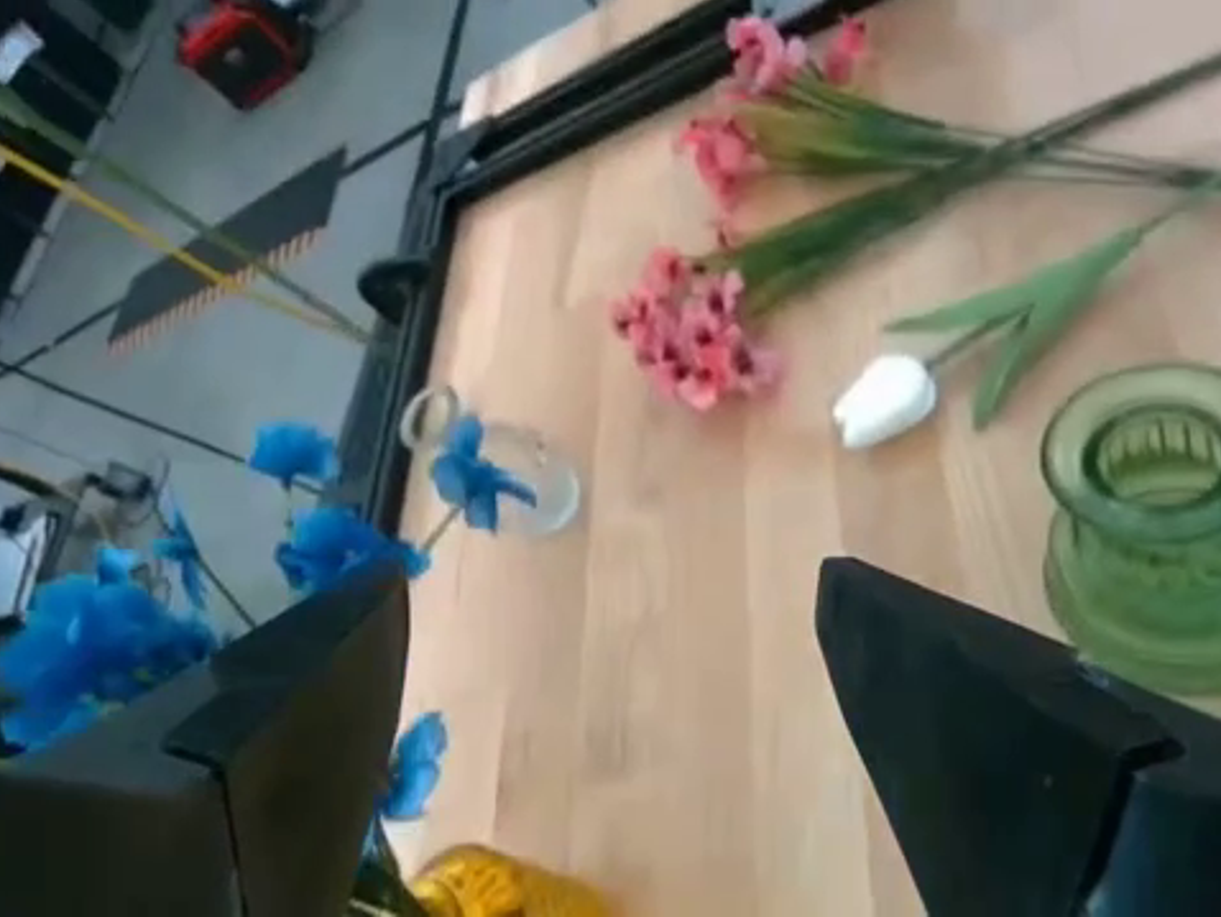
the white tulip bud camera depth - 14.7 inches
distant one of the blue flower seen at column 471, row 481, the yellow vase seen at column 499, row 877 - The yellow vase
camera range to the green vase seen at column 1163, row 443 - 8.2 inches
